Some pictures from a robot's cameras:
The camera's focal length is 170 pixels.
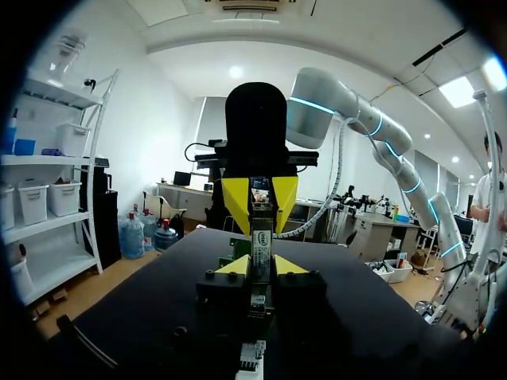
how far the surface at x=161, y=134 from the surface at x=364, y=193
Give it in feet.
about 12.8 feet
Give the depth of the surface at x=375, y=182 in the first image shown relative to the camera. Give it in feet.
about 8.9 feet
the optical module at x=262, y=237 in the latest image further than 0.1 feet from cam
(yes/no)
yes
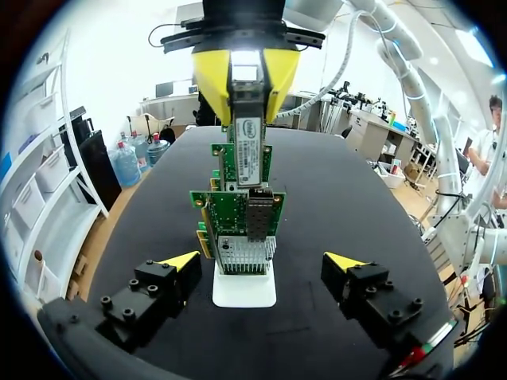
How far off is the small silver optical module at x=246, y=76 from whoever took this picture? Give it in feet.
about 0.2 feet
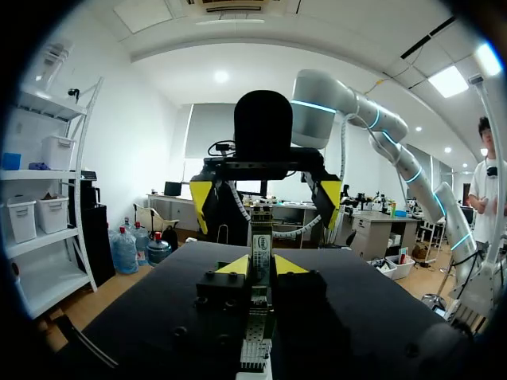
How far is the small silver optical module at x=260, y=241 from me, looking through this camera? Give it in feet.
about 0.4 feet
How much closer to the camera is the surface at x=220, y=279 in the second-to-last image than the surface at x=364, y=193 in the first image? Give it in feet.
8.4 feet
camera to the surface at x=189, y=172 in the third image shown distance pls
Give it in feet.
about 10.2 feet
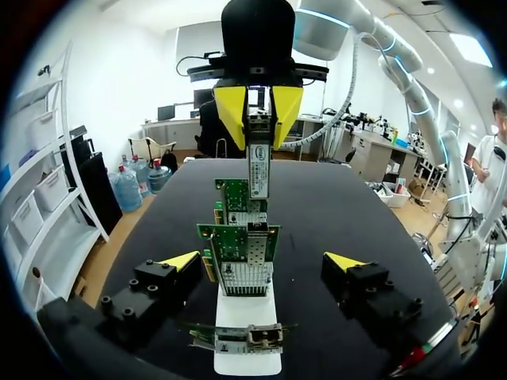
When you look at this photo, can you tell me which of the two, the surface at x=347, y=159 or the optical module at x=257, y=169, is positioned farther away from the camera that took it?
the surface at x=347, y=159
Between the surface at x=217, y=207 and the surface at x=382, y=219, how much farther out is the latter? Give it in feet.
about 0.5 feet
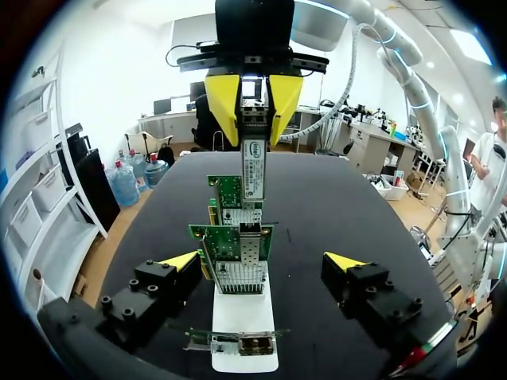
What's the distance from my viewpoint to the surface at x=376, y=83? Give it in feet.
about 6.7 feet
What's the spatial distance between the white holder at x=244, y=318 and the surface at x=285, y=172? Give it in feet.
about 1.4 feet
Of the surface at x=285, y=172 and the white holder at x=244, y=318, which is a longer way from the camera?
the surface at x=285, y=172
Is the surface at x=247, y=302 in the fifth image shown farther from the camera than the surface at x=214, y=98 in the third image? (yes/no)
no
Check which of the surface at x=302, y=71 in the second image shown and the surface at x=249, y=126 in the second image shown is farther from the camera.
the surface at x=302, y=71 in the second image shown
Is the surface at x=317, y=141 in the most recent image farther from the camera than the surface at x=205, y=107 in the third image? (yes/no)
no
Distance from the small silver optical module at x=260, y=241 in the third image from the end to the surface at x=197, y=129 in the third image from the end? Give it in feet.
about 11.2 feet
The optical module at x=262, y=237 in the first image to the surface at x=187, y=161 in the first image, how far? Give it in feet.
about 11.4 feet
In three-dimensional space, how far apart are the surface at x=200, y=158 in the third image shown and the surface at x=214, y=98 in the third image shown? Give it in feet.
about 3.9 feet
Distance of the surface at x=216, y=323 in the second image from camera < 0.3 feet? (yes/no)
no
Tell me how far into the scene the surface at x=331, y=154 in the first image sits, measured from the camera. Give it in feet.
about 9.7 feet
